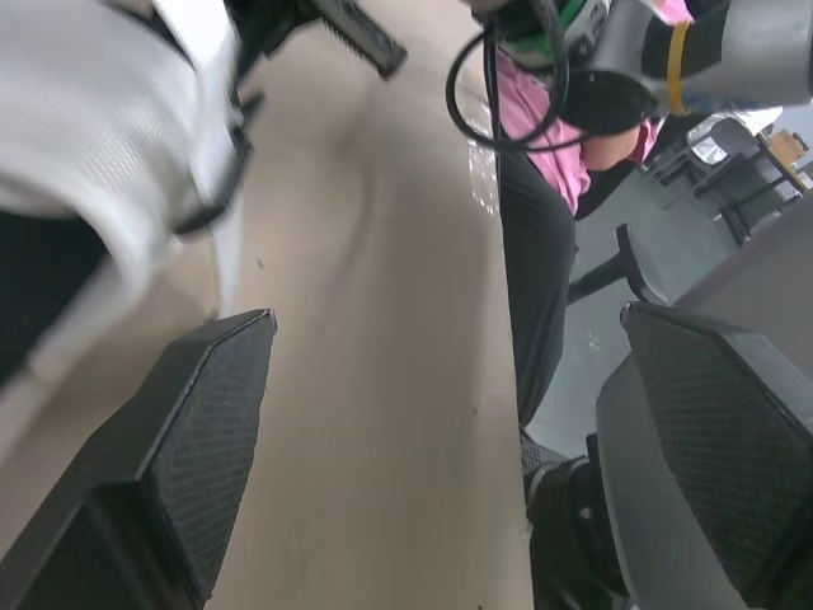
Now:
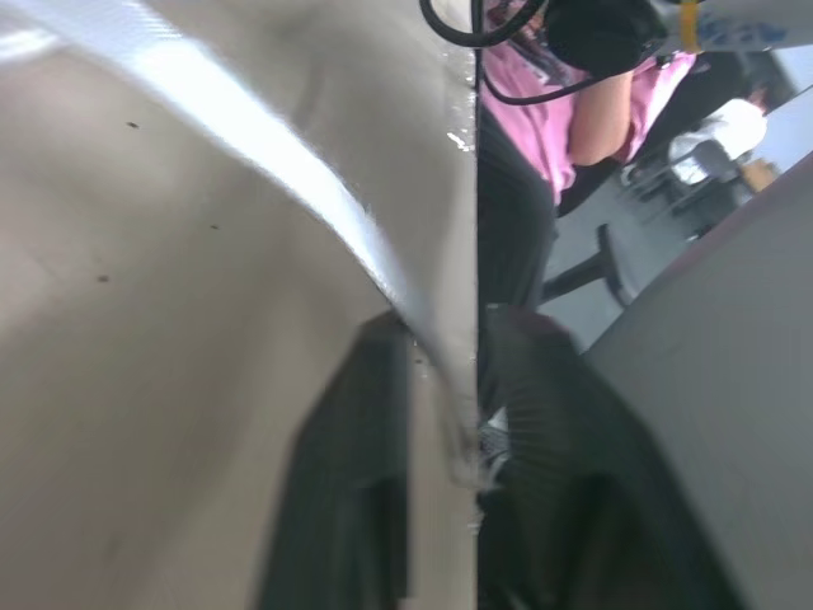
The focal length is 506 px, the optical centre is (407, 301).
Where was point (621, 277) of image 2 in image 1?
[644, 277]
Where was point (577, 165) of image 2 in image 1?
[592, 171]
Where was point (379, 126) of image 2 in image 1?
[422, 212]
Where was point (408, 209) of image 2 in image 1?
[453, 282]
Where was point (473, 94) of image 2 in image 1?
[493, 152]
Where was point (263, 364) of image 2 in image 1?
[370, 434]
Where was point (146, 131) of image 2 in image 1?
[269, 269]
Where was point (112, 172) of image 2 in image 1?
[255, 307]
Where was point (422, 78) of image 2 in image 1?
[450, 153]
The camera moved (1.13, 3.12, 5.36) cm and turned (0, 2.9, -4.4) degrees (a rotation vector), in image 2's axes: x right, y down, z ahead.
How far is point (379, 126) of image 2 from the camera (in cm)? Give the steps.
Same point in image 1: (422, 212)
Lens distortion: small
Without the rotation = (422, 212) rotated by (0, -2.9, 4.4) degrees = (403, 212)
Shift in y = 212 - 126 = 86 px
Pixels from centre = 212 - 301 = -89 px
Depth = (focal length * move down - pixels from centre * move ahead) / shift = (506 * 3.12 - (-89) * 5.36) / 86 = (1578.72 - (-477.04)) / 86 = 2055.76 / 86 = 23.9 cm
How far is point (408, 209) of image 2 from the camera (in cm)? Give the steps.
Same point in image 1: (453, 282)
Lens distortion: small
Without the rotation = (453, 282) rotated by (0, -2.9, 4.4) degrees = (429, 285)
Shift in y = 285 - 209 = 76 px
Pixels from centre = 285 - 301 = -16 px
Depth = (focal length * move down - pixels from centre * move ahead) / shift = (506 * 3.12 - (-16) * 5.36) / 76 = (1578.72 - (-85.76)) / 76 = 1664.48 / 76 = 21.9 cm
